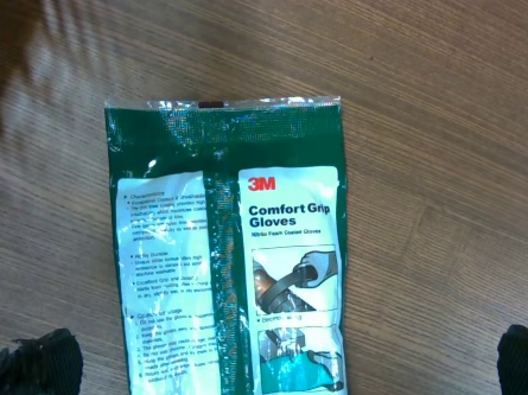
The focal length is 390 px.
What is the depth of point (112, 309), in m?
0.227
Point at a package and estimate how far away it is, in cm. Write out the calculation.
Pixel: (230, 183)
Edge pixels: (117, 267), (346, 260)
Apparent span = sqrt((346 - 117)^2 + (267 - 260)^2) = 229 px
True span: about 13.4 cm
Distance = focal length * true span / apparent span = 390 * 13.4 / 229 = 22.8 cm
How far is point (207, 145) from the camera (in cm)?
22.9
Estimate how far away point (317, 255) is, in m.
0.229
